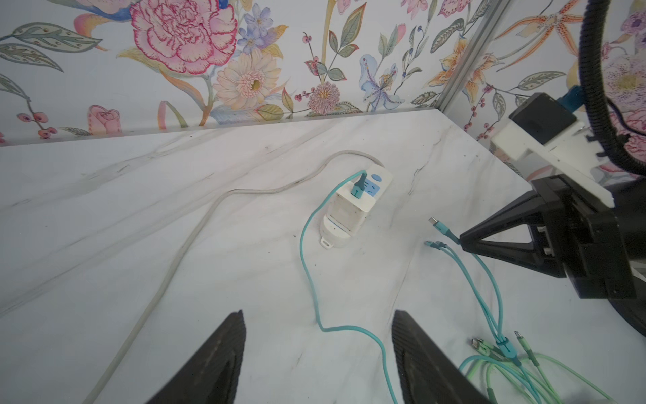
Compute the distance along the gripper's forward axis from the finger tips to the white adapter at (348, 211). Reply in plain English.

The forward distance from the fingertips along the tool axis to the white adapter at (348, 211) is 20.3 cm.

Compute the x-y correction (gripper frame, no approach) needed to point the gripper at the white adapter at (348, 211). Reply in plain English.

In the gripper's own frame, pointing the fingers straight at the white adapter at (348, 211) calls for a shift of 3.9 cm to the right and 6.7 cm down.

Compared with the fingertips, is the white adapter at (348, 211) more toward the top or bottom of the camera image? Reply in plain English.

The white adapter at (348, 211) is closer to the top edge than the fingertips.

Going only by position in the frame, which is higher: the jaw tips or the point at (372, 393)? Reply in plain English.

The jaw tips are higher in the frame.

